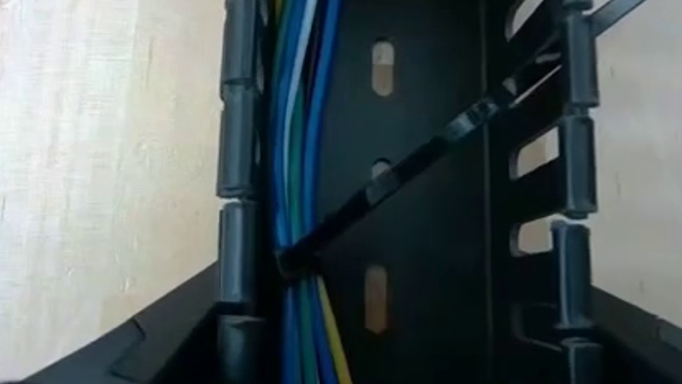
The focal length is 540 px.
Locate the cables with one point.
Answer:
[312, 127]

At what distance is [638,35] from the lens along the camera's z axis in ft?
0.374

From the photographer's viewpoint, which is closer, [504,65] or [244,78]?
[244,78]

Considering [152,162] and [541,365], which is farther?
[152,162]

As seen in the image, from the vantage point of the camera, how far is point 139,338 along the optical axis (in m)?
0.067

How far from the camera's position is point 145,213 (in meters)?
0.110

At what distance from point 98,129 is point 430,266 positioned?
0.246 ft

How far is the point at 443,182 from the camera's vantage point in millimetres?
108

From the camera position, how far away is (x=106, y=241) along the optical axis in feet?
0.358

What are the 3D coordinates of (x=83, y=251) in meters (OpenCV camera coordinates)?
(-0.053, 0.012, 0.109)

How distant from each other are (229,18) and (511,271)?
2.56 inches

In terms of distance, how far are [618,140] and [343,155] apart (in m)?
0.058

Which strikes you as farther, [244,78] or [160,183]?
[160,183]

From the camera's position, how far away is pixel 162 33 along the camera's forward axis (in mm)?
114

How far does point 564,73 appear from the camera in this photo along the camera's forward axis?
0.078 meters

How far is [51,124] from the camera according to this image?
0.112 meters

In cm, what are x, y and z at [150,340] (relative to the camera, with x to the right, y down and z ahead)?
(-2.4, 1.9, 6.7)
